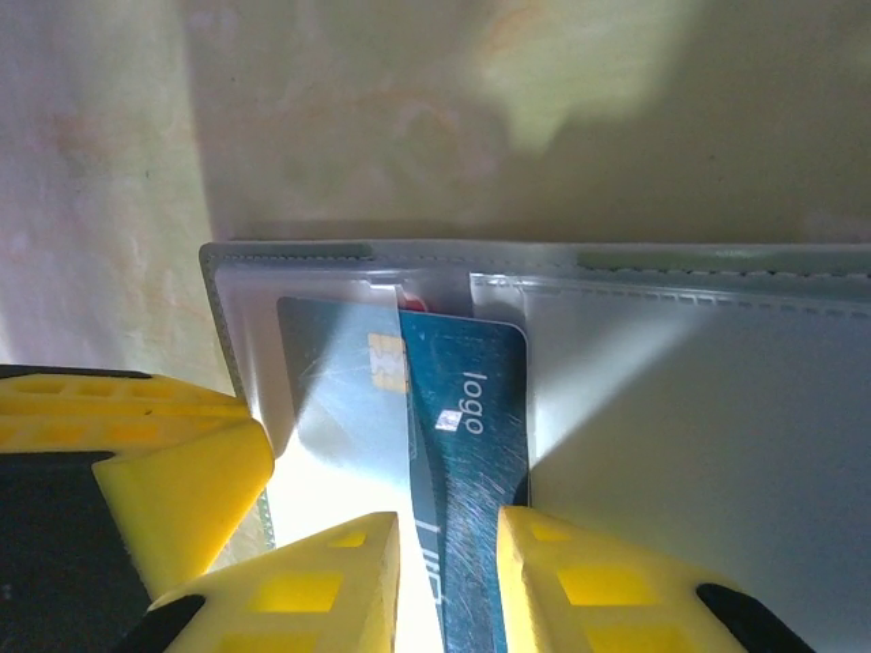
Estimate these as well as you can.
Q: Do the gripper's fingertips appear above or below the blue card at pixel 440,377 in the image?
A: below
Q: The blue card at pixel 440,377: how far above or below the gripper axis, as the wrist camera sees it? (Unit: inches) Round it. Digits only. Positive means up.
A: +1
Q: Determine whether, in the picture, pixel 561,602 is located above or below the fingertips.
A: below
